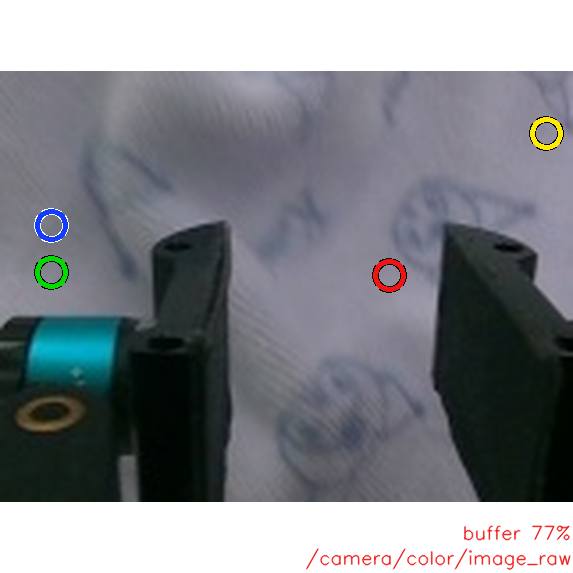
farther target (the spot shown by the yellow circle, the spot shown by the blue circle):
spot shown by the yellow circle
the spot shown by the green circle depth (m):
0.14
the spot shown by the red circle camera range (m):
0.15
